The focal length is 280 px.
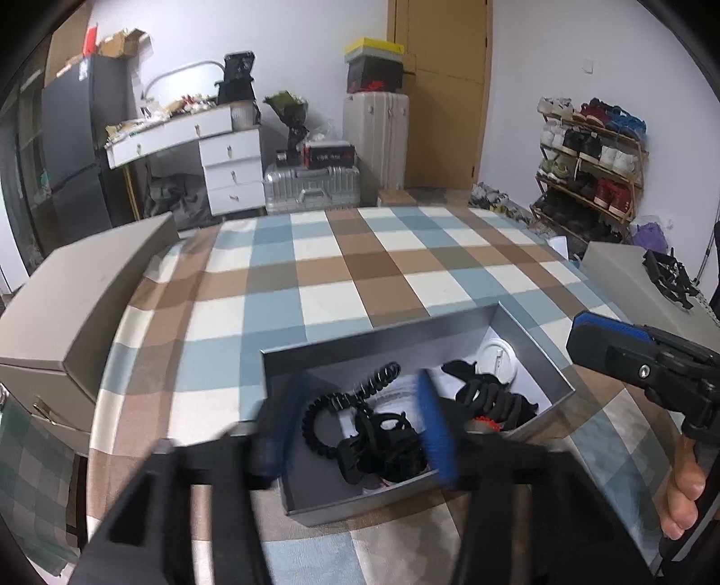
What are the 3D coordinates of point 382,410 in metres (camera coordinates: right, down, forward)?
(0.016, 0.077, 0.198)

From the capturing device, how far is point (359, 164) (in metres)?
1.401

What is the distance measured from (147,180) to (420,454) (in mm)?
2173

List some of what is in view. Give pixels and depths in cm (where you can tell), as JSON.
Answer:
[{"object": "beige jewelry case", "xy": [86, 293]}, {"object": "grey open box", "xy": [374, 349], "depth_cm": 18.7}]

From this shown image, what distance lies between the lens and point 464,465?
0.207 ft

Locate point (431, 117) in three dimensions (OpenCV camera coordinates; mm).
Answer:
(542, -1456, 1712)

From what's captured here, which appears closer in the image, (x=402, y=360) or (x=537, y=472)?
(x=537, y=472)

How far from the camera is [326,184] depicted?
1.242 meters

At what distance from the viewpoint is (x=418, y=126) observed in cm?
174.6

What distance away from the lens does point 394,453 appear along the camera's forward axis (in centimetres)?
12.8

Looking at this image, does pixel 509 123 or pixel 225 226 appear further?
pixel 509 123

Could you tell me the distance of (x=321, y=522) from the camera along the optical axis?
124 millimetres

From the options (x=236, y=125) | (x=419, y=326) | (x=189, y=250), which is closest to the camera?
(x=419, y=326)

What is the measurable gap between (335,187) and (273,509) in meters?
1.336

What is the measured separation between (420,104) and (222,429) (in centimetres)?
223.8

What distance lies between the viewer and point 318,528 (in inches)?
5.06

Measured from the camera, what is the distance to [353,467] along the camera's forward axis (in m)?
0.132

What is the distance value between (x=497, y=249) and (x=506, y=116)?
2.021m
